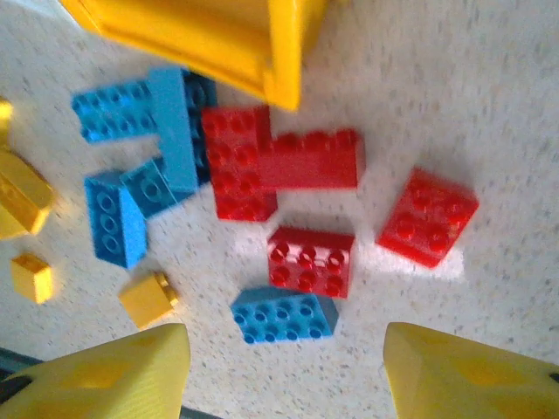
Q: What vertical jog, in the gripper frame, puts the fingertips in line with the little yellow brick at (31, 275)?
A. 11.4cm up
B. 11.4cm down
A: B.
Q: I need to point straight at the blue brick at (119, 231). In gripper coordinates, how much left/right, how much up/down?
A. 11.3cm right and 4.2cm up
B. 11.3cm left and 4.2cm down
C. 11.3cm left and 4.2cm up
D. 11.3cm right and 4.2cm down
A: B.
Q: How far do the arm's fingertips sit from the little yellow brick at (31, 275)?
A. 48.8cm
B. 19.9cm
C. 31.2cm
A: C.
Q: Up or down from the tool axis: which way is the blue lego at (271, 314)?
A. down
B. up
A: A.
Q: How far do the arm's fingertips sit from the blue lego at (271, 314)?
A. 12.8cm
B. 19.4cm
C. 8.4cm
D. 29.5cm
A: A.
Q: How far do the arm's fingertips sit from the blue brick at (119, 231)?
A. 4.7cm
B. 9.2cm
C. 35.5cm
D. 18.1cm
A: D.
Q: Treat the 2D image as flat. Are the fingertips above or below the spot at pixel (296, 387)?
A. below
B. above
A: B.
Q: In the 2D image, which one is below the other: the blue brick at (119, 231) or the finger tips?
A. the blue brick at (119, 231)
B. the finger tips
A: B.
